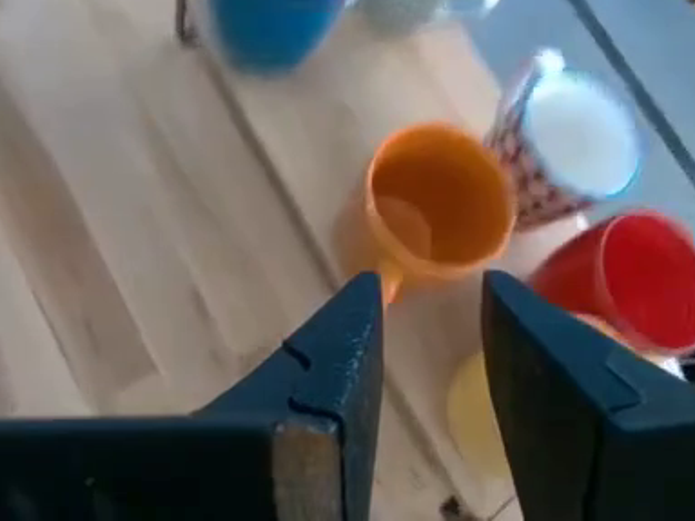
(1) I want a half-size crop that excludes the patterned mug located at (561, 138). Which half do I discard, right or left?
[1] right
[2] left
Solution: 1
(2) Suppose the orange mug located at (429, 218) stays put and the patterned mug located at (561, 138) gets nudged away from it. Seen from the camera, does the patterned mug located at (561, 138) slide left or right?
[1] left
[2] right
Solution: 2
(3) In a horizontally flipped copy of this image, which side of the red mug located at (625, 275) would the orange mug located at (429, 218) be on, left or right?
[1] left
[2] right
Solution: 2
